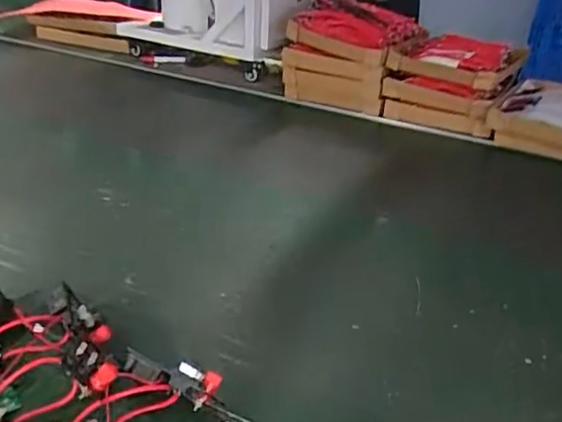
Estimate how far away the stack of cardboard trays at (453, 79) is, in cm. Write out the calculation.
Endpoints: (386, 59), (514, 82)
Physical size ~ 26.3 cm
Size in pixels = sqrt((514 - 386)**2 + (82 - 59)**2) = 130 px
Focal length ~ 580 px
Depth = focal length * physical size / size in pixels = 580 * 26.3 / 130 = 117.3 cm
